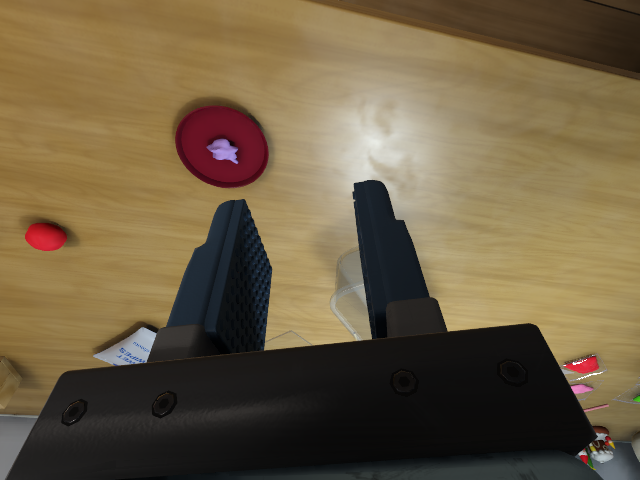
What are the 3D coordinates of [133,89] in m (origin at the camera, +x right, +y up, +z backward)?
(-0.133, 0.107, -0.249)

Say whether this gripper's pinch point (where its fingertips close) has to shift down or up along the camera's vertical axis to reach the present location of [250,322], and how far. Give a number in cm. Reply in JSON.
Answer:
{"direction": "down", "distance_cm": 2.9}

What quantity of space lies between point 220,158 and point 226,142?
1.4 centimetres

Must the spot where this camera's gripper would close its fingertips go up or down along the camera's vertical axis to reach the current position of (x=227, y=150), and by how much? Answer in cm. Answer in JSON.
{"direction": "up", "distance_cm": 6.6}

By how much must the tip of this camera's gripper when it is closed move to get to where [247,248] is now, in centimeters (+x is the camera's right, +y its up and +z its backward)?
(-2.0, -0.6, 1.6)

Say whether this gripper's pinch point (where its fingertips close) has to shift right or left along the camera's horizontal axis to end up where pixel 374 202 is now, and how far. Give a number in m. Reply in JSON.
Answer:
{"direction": "right", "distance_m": 0.021}

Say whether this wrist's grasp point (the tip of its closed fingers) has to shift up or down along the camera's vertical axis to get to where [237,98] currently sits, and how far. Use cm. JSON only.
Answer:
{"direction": "up", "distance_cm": 10.0}

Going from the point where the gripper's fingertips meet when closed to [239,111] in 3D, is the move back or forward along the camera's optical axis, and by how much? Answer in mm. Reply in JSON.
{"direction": "forward", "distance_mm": 127}

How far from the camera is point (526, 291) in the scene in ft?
1.391

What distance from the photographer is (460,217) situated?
34.0 cm

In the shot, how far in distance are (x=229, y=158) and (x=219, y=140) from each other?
0.052 ft

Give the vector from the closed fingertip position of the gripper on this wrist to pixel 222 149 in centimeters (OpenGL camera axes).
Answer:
(-7.1, 6.7, -13.9)

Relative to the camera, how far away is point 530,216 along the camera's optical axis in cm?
34.2

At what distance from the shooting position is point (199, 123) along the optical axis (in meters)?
0.265

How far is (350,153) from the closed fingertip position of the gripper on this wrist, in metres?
0.174

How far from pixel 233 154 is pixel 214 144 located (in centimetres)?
1.6

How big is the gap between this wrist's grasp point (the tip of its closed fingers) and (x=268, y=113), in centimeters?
16.5

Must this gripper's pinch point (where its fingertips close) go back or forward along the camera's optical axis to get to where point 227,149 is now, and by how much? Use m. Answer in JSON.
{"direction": "forward", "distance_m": 0.141}

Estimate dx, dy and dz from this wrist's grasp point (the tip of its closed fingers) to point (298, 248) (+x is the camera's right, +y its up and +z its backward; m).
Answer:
(-0.018, -0.012, -0.232)

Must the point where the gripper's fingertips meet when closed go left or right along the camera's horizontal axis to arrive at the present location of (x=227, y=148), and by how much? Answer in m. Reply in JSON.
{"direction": "left", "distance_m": 0.068}
